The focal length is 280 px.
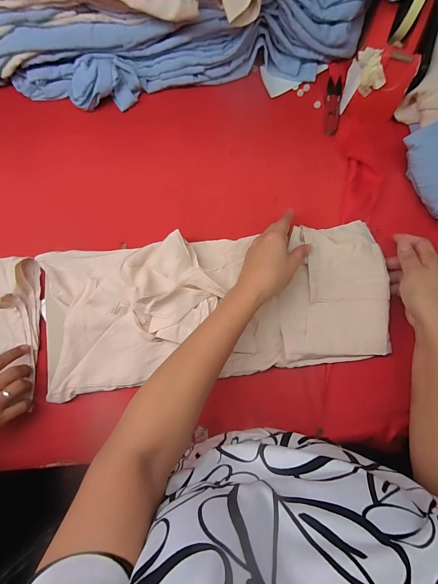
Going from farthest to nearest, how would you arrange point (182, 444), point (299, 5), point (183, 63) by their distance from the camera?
1. point (183, 63)
2. point (299, 5)
3. point (182, 444)

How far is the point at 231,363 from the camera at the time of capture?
39.6cm

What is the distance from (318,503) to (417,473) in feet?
0.659

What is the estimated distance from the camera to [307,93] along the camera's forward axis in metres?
0.469

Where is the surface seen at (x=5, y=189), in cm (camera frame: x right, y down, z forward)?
(-34.3, -16.4, 46.4)

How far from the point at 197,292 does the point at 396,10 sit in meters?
0.475

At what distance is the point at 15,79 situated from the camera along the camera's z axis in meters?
0.473

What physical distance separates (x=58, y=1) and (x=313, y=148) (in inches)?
15.48

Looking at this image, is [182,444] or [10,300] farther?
[10,300]

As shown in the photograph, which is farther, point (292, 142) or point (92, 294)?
point (292, 142)

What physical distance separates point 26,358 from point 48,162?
312mm

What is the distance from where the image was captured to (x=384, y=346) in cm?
37.9

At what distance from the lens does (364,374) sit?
1.292 feet

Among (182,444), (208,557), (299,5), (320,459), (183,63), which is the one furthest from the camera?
(183,63)

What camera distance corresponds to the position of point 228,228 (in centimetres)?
44.0

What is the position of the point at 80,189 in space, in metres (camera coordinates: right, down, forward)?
(-0.226, -0.167, 0.470)

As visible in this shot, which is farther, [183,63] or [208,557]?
[183,63]

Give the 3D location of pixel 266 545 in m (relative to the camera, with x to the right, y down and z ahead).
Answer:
(0.032, 0.171, 0.181)

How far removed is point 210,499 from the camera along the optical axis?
0.206 metres

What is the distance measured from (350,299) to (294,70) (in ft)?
1.254

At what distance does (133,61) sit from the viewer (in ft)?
1.483

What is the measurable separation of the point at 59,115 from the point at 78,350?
0.386 metres

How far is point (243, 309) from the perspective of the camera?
0.313 meters
